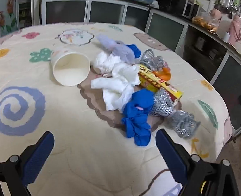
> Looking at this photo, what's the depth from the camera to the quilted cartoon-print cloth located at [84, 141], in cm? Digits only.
16
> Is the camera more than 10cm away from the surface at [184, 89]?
yes
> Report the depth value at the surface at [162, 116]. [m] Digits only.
0.23
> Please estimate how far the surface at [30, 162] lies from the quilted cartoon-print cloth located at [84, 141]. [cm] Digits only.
11
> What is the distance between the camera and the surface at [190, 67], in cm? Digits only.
49
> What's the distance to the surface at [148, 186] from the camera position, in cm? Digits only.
14
